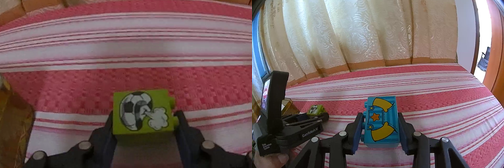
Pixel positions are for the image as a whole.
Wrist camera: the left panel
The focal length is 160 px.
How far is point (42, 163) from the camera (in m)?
0.057
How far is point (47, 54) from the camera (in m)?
0.179
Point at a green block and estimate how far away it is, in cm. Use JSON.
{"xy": [143, 113], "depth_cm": 10.1}
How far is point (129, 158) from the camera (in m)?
0.109
